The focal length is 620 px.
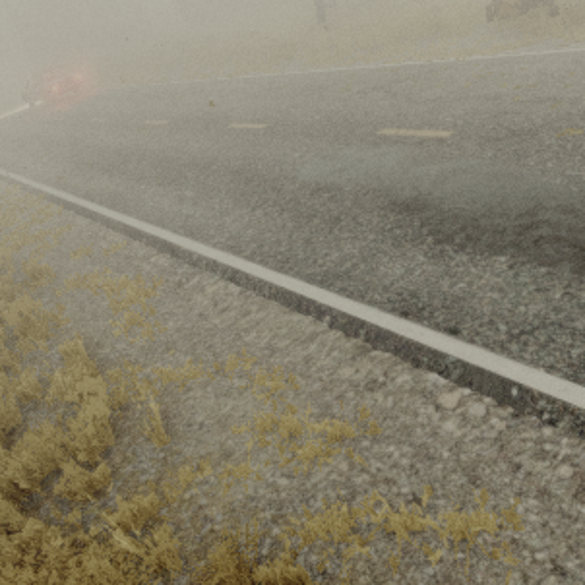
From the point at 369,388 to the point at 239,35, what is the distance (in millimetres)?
25818

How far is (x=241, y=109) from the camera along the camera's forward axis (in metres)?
15.5

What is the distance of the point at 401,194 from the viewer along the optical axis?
804cm

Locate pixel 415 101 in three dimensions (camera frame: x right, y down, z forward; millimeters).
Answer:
(2099, -3193, 11290)

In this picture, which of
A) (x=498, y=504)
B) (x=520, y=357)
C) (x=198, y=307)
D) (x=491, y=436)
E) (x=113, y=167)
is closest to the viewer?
(x=498, y=504)

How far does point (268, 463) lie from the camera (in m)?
4.84

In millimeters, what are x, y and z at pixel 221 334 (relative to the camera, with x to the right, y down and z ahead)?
(-801, 495, 6967)

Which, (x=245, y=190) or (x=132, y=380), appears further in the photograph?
(x=245, y=190)

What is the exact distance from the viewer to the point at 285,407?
544cm

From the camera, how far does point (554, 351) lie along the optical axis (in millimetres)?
4729

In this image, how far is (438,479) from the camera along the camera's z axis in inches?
165

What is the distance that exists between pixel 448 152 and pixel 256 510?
595 centimetres

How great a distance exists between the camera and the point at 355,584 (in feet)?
12.0

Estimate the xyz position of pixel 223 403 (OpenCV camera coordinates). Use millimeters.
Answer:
(-657, 1075, 5789)

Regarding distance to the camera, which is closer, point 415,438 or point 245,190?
point 415,438

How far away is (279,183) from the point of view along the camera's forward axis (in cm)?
1000

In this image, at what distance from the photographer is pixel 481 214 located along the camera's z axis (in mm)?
6905

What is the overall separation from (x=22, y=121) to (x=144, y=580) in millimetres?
29432

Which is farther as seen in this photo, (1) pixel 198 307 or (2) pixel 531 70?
(2) pixel 531 70

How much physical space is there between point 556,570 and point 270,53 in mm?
21323

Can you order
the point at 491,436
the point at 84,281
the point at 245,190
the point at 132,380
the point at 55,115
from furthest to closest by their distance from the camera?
the point at 55,115 > the point at 245,190 > the point at 84,281 > the point at 132,380 > the point at 491,436

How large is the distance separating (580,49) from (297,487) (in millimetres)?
9807
